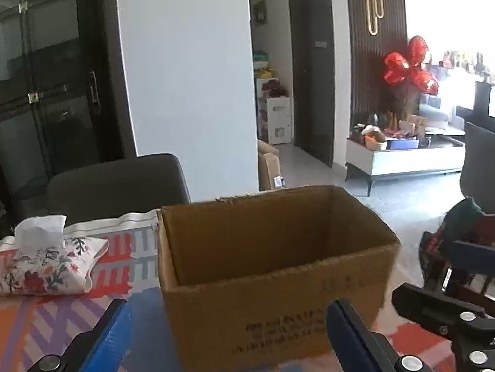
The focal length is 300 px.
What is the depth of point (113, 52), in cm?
109.7
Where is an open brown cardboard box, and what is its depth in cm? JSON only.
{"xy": [272, 276], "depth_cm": 23.9}
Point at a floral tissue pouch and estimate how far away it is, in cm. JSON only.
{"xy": [47, 264], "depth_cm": 42.8}
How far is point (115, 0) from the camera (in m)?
0.978
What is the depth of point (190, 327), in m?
0.253
